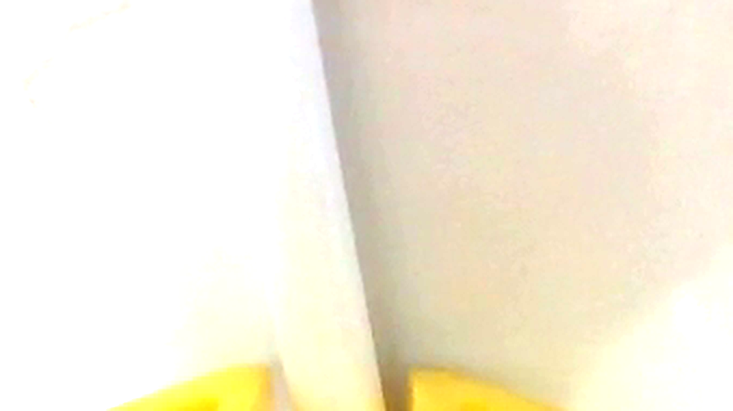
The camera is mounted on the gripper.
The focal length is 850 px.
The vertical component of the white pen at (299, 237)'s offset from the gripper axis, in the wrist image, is 0.023 meters up.
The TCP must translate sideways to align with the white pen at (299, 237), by 0.004 meters to the left.
